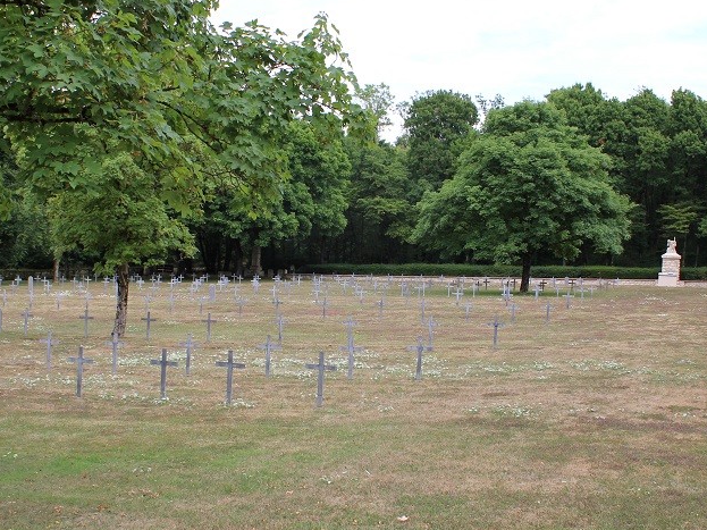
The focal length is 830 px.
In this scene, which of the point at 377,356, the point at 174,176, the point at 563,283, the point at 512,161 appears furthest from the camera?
the point at 563,283

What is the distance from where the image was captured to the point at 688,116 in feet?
230

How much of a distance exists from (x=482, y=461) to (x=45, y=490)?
506 cm

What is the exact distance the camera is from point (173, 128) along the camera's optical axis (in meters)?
7.60

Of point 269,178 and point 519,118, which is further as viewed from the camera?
point 519,118

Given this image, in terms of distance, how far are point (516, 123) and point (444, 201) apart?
23.0 ft

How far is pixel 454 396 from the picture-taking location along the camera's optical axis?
49.3 ft

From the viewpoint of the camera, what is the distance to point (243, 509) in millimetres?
8316

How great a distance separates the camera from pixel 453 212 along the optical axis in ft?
153

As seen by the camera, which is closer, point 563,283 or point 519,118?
point 519,118

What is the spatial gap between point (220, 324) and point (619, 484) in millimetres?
22199

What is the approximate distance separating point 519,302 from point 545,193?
832cm

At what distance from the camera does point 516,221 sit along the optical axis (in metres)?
45.2

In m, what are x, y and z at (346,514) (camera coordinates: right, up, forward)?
(-0.06, -2.46, 8.12)

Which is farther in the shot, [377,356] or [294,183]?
[294,183]

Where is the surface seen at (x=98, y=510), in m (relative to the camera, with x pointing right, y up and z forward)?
(-2.52, -2.42, 8.23)

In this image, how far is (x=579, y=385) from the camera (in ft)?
52.5

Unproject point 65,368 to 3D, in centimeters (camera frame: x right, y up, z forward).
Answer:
(-636, -228, 1847)

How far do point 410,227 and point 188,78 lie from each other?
70048 mm

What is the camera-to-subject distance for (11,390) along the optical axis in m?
15.5

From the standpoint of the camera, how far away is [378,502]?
28.0ft

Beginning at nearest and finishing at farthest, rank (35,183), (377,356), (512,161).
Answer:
(35,183), (377,356), (512,161)

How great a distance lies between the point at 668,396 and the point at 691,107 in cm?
6262
